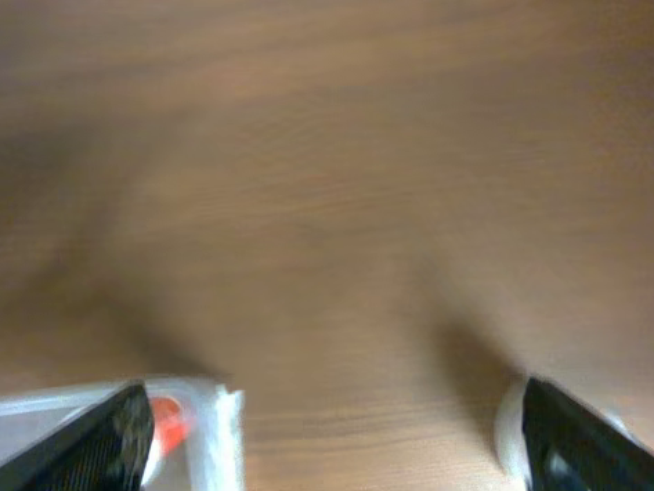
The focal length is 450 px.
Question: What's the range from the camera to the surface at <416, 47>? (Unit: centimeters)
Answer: 36.2 centimeters.

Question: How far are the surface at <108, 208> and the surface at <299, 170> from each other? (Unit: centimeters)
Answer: 15.1 centimeters.

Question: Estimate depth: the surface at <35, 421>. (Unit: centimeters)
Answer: 31.8 centimeters.

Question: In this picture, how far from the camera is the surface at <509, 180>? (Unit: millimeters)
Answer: 344 millimeters.

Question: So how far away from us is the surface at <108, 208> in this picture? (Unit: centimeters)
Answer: 34.4 centimeters.

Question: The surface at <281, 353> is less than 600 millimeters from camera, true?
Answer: Yes.

